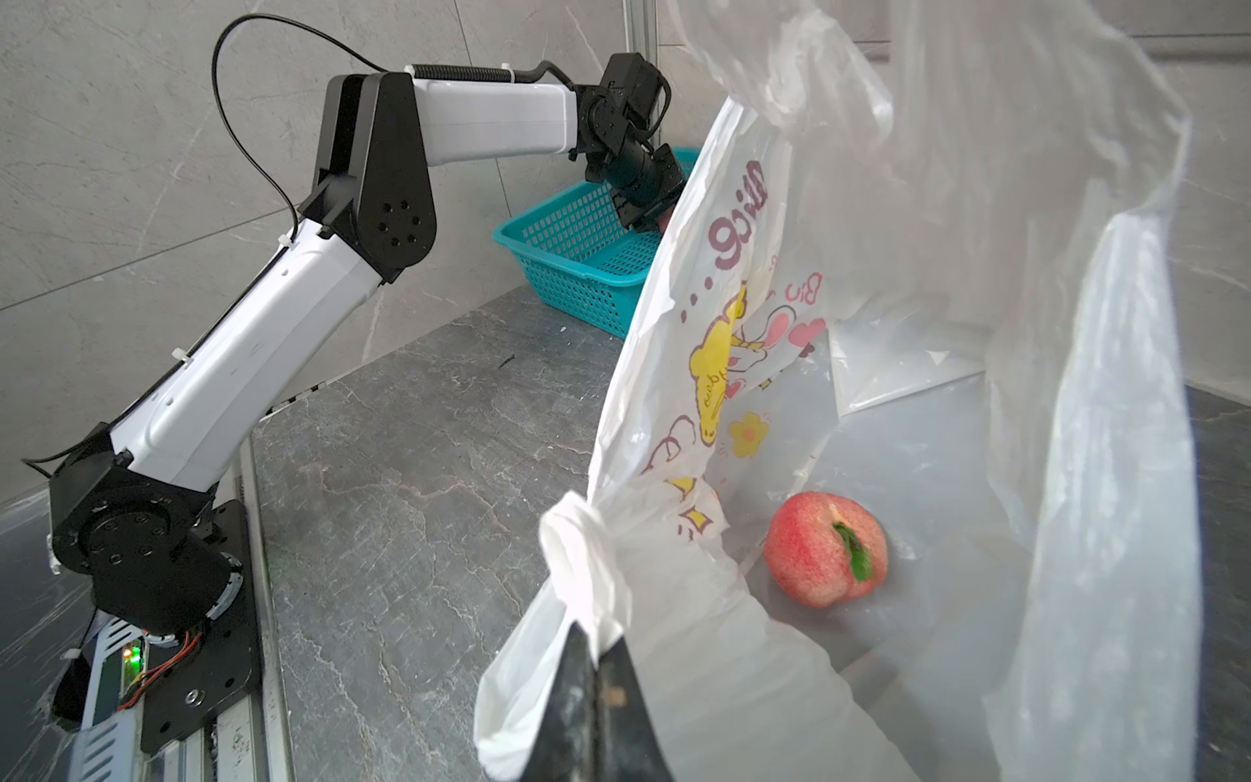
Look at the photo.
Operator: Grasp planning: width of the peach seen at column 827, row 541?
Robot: Approx. 6.9 centimetres
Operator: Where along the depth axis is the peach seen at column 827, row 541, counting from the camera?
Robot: Approx. 25.2 centimetres
